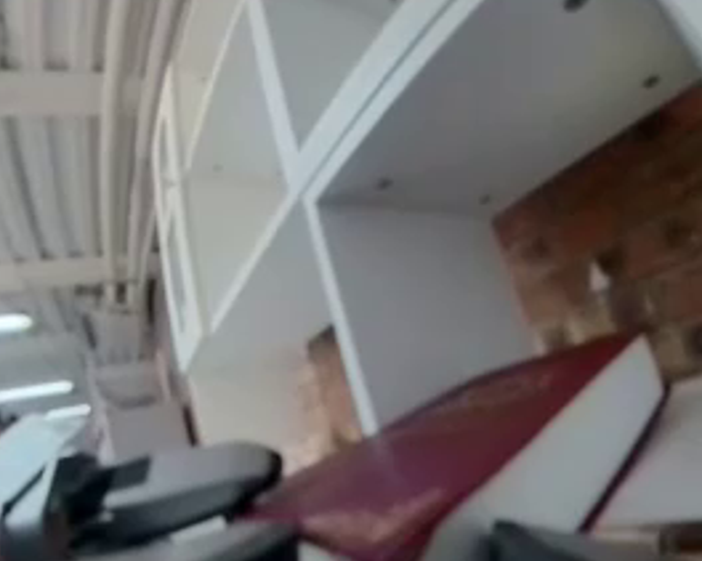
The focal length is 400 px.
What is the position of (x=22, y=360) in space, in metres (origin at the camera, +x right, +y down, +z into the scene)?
(-3.662, 0.768, 3.792)

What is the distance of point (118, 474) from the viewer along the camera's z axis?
0.162 meters

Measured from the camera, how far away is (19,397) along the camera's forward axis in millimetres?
3724

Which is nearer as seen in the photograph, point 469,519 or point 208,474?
point 469,519

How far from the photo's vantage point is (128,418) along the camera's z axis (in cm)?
249.8

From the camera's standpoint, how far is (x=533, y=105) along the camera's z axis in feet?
0.821

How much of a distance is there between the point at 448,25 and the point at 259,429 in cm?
88.6

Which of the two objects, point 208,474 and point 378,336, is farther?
point 378,336

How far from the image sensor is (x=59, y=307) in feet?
11.915

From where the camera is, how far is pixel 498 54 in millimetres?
203

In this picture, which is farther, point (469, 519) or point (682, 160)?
point (682, 160)

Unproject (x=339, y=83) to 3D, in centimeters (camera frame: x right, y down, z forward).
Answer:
(-1.4, -19.8, 39.1)

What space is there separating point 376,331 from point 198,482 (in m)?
0.163

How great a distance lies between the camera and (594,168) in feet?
1.292

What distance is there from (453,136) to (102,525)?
0.993ft

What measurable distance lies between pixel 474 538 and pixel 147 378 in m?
4.013

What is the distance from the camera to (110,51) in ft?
4.218
